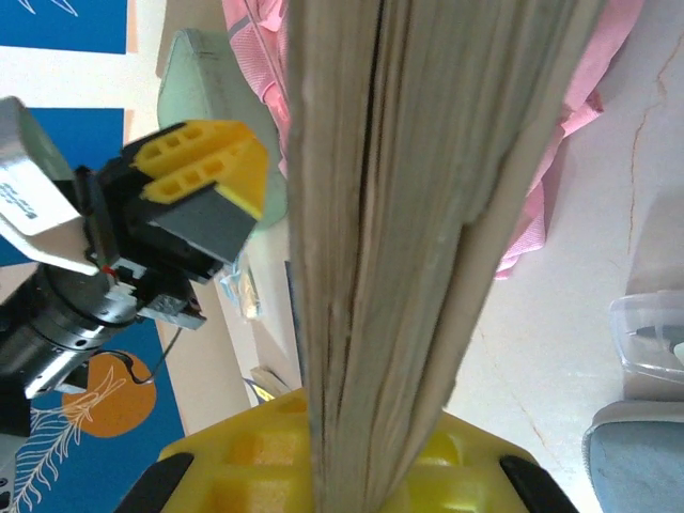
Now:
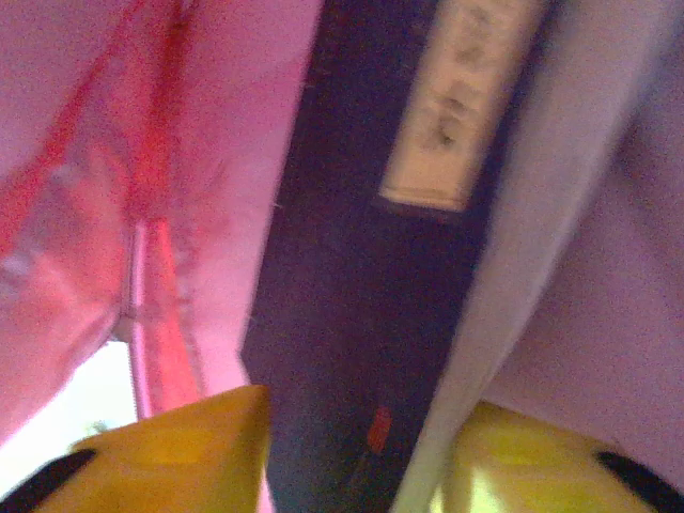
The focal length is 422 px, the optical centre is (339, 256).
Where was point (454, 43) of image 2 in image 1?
out of view
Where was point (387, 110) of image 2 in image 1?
out of view
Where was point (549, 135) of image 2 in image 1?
out of view
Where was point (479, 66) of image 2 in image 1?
out of view
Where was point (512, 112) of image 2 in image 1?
out of view
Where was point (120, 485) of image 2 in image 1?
on the gripper
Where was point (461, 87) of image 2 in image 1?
out of view
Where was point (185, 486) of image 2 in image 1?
on the gripper
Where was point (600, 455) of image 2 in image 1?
on the gripper
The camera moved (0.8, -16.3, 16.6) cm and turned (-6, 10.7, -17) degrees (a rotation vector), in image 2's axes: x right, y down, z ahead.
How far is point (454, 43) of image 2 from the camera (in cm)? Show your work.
Same point in image 1: out of view, so can't triangulate
Depth by eye ~ 6.6 cm
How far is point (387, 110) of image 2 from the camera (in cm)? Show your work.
Same point in image 1: out of view, so can't triangulate
Depth by eye ~ 8.2 cm
